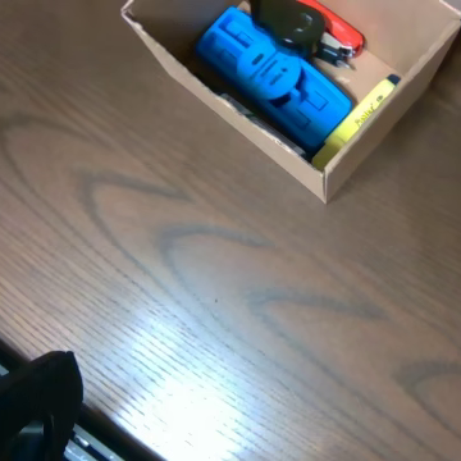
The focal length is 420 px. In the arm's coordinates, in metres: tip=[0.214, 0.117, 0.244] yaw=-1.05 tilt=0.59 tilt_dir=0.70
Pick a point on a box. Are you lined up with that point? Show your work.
Box: pixel (410, 27)
Going straight down, the gripper lands at: (309, 318)
Offset right in the image ≈ 0.078 m
Offset up in the image ≈ 0.217 m
Image right, in the arm's axes = (cos(yaw), sin(yaw)) = (cos(-1.05), sin(-1.05)) = (0.498, -0.867)
Image up, in the arm's axes = (-sin(yaw), cos(yaw)) = (0.867, 0.498)
Move = offset right × image right + offset up × image up = 0.078 × (0.498, -0.867) + 0.217 × (0.867, 0.498) = (0.227, 0.040) m
Target = tip + move = (0.214, 0.117) + (0.227, 0.040) = (0.441, 0.157) m
Length of the move = √(0.227² + 0.040²) = 0.230 m
Lined up (within 0.02 m)? 0.230 ≥ 0.02, so no
